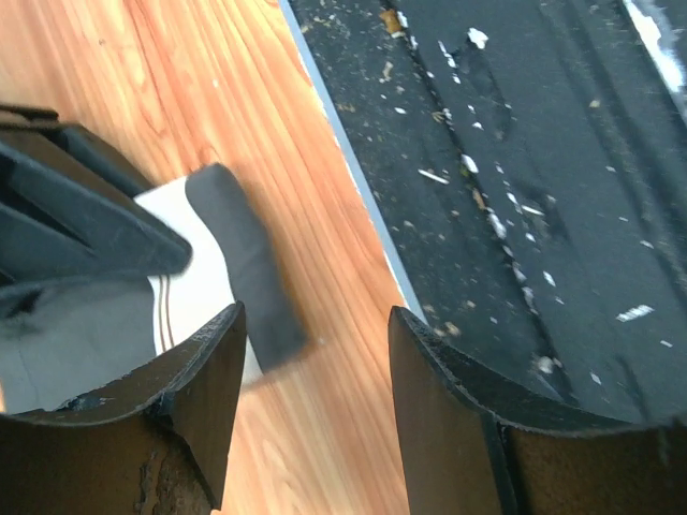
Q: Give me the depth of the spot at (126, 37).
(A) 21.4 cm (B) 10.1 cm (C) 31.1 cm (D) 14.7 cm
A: (A) 21.4 cm
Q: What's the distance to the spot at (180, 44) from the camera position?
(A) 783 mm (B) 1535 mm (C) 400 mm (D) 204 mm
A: (D) 204 mm
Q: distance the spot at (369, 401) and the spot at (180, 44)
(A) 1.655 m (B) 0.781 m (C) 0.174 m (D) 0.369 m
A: (C) 0.174 m
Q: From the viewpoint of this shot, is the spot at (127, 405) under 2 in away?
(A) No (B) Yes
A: (A) No
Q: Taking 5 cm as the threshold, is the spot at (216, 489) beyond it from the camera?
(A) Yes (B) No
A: (A) Yes
